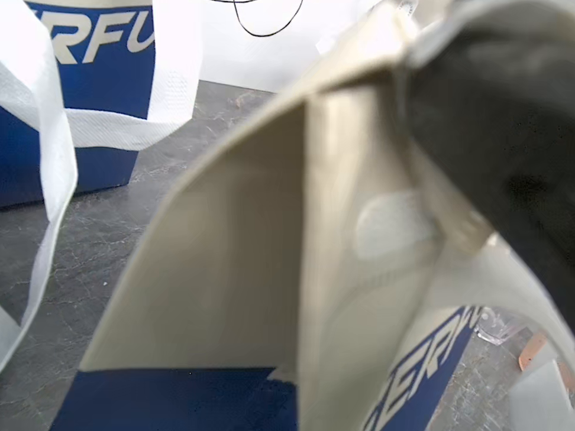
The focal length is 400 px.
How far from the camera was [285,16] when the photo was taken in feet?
2.27

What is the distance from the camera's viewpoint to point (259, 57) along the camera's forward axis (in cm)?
71.1

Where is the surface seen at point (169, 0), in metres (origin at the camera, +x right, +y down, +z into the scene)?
(-0.055, -0.094, 0.207)

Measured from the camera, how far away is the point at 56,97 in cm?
14.0

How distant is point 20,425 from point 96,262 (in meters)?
0.13

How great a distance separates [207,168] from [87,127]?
0.17 meters

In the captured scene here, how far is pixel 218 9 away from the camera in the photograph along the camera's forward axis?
0.64m

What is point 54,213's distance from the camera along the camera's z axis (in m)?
0.15

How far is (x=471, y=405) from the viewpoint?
0.36 meters

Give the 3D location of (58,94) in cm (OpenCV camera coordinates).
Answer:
(-7.4, -3.6, 14.2)

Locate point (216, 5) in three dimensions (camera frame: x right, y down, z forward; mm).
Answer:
(-100, -282, 631)

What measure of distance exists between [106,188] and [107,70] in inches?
5.98

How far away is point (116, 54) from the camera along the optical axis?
0.871ft

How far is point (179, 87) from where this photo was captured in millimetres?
225

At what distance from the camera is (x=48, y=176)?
0.474 ft

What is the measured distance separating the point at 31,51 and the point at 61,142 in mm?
27
